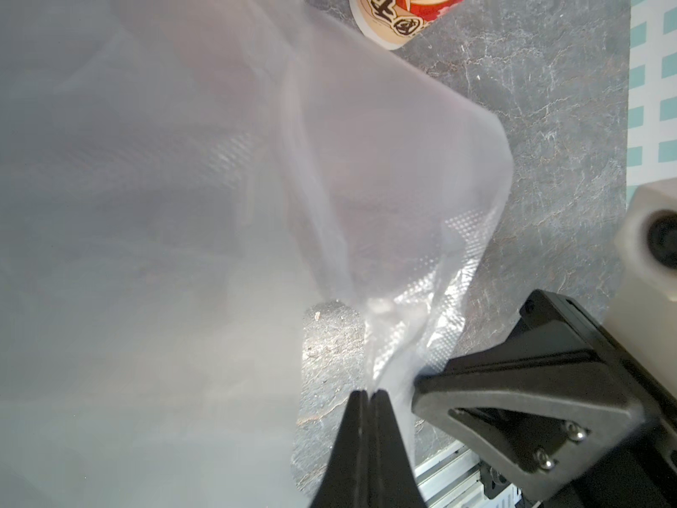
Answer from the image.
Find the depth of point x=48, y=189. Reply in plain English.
15.2 centimetres or so.
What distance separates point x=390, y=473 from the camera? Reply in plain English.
Close to 6.3 centimetres.
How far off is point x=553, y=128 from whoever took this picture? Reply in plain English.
I'd estimate 31.8 centimetres.
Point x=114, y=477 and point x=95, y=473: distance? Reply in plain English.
Just about 0.9 centimetres.
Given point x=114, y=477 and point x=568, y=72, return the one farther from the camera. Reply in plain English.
Point x=568, y=72 is more distant.
